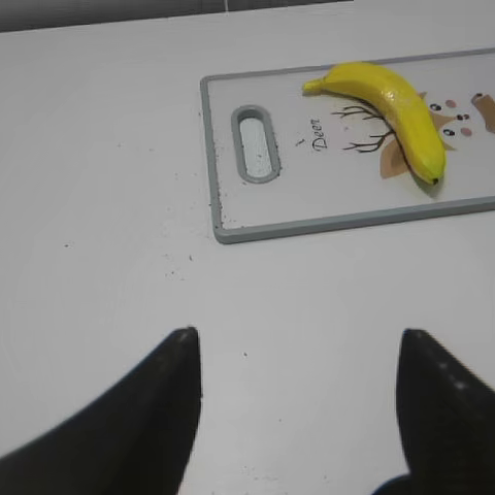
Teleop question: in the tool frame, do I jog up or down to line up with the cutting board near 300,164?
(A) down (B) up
(A)
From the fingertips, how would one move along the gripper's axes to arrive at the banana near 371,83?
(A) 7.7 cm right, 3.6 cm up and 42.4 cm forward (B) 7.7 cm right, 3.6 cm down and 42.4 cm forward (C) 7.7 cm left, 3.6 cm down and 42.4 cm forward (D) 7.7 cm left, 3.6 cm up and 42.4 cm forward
(A)
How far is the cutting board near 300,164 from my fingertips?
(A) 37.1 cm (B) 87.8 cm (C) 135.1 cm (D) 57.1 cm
(A)
